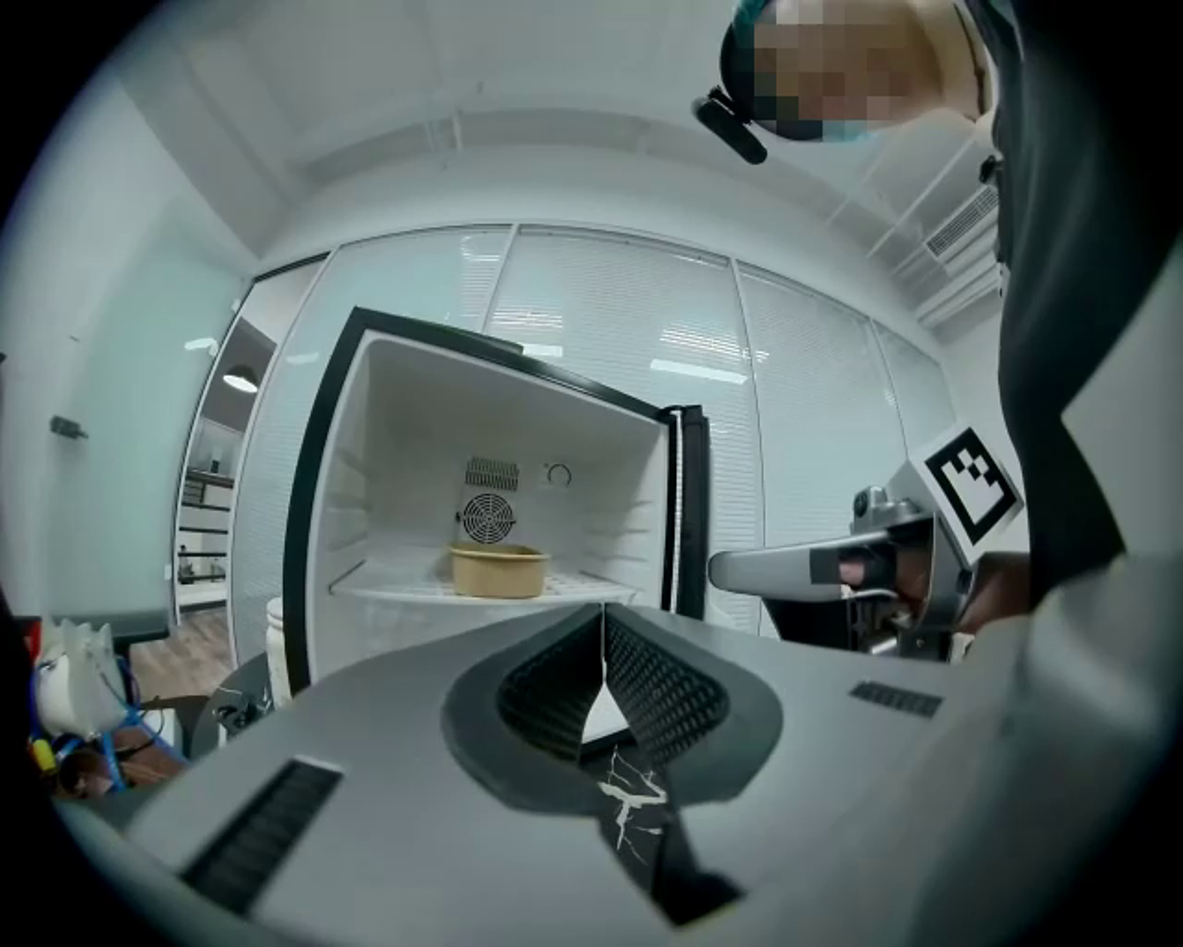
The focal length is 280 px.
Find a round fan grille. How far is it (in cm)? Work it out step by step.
Position in the image: (487, 518)
Edge pixels: (463, 518), (512, 518)
Apparent size = 512 - 463 = 49 px
Physical size ~ 8.0 cm
Depth = focal length * physical size / apparent size = 280 * 8.0 / 49 = 45.7 cm
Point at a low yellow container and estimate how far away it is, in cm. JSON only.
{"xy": [483, 570], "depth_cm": 26.9}
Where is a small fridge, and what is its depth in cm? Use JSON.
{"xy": [440, 439], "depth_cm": 41.1}
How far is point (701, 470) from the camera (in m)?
0.361
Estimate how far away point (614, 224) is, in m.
1.093
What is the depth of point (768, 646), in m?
0.066
